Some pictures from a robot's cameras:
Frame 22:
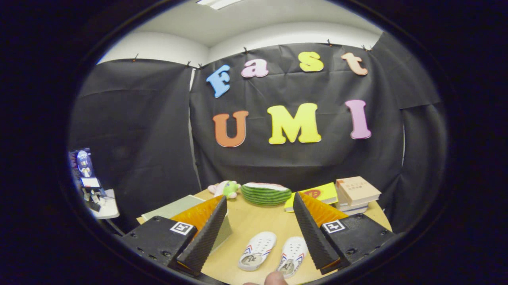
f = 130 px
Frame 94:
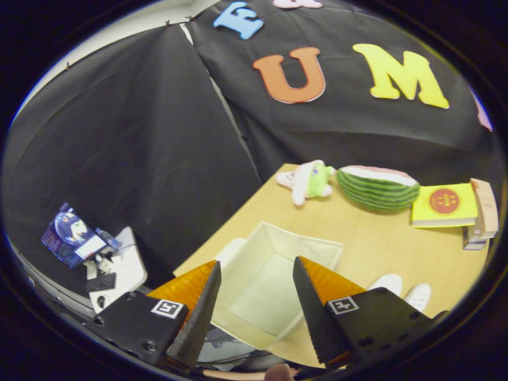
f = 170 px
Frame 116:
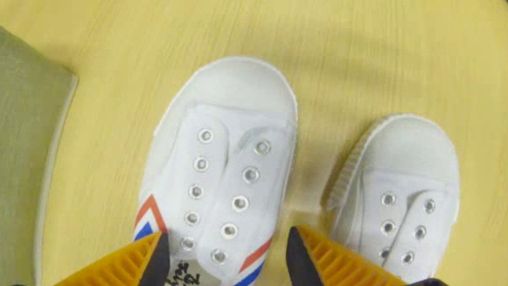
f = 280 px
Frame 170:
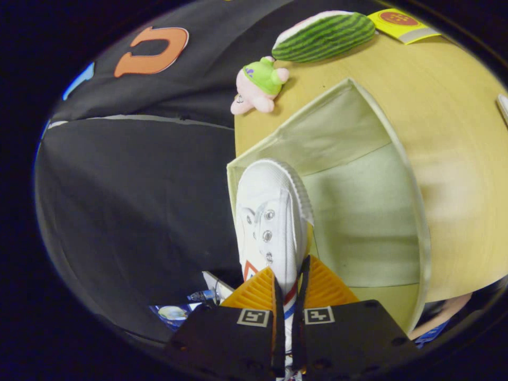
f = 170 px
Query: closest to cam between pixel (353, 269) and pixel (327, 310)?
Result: pixel (327, 310)
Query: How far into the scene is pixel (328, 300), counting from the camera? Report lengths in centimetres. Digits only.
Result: 7.0
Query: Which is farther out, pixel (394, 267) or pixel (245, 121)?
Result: pixel (245, 121)
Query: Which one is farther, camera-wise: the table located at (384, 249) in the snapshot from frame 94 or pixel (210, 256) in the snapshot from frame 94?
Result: pixel (210, 256) in the snapshot from frame 94
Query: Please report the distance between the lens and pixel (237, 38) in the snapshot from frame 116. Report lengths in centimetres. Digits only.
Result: 21.8
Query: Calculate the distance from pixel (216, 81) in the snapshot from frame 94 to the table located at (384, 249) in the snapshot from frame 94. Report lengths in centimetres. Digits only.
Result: 110.5
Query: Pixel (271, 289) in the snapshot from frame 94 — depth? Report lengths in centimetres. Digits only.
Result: 37.2
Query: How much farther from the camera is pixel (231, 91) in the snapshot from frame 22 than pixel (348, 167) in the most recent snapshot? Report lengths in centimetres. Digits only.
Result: 68.9
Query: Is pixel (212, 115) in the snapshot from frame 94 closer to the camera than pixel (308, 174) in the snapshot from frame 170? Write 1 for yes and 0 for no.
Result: 0
